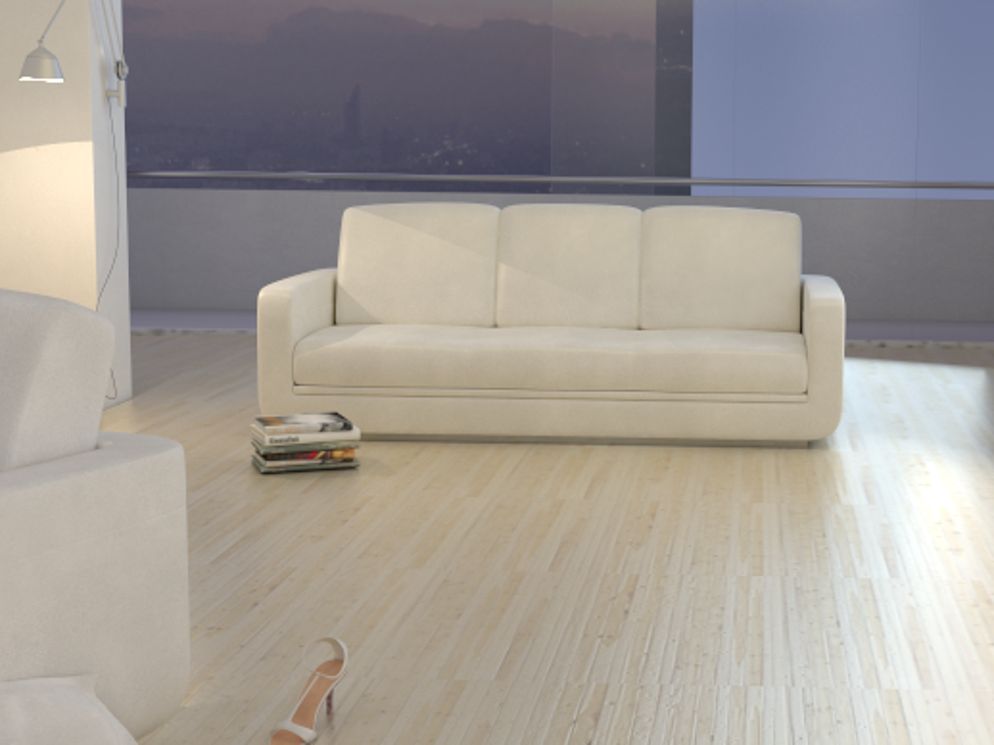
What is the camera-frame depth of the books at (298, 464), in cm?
583.4
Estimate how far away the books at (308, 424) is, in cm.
581.7
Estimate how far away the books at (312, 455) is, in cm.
583.5
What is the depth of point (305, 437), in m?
5.80
